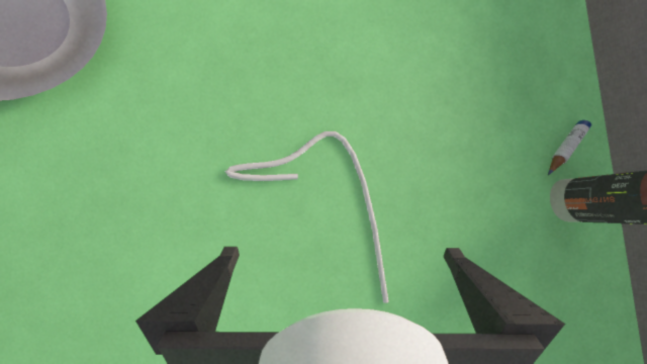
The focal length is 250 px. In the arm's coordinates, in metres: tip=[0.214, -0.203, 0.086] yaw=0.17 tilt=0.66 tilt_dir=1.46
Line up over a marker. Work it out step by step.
Marker: pixel (569, 145)
Going straight down, the gripper lands at: (310, 234)
Offset right in the picture ~ 0.304 m
Offset up in the picture ~ 0.100 m
Picture right, in the arm's axes = (cos(yaw), sin(yaw)) = (cos(0.17), sin(0.17)) = (0.986, 0.169)
Picture up, in the arm's axes = (-sin(yaw), cos(yaw)) = (-0.169, 0.986)
Move = offset right * picture right + offset up * picture up = 0.304 * (0.986, 0.169) + 0.100 * (-0.169, 0.986) = (0.283, 0.150) m
New position = tip + move = (0.214, -0.203) + (0.283, 0.150) = (0.497, -0.053) m
Distance to move = sqrt(0.283**2 + 0.150**2) = 0.320 m
Lined up before moving (within 0.02 m)? 0.320 >= 0.02, so no
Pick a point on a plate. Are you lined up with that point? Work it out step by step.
Plate: pixel (47, 42)
Going straight down, the gripper lands at: (310, 234)
Offset right in the picture ~ -0.216 m
Offset up in the picture ~ 0.154 m
Picture right, in the arm's axes = (cos(yaw), sin(yaw)) = (cos(0.17), sin(0.17)) = (0.986, 0.169)
Picture up, in the arm's axes = (-sin(yaw), cos(yaw)) = (-0.169, 0.986)
Move = offset right * picture right + offset up * picture up = -0.216 * (0.986, 0.169) + 0.154 * (-0.169, 0.986) = (-0.239, 0.115) m
New position = tip + move = (0.214, -0.203) + (-0.239, 0.115) = (-0.025, -0.088) m
Distance to move = sqrt((-0.239)**2 + 0.115**2) = 0.265 m
Lined up (within 0.02 m)? 0.265 >= 0.02, so no
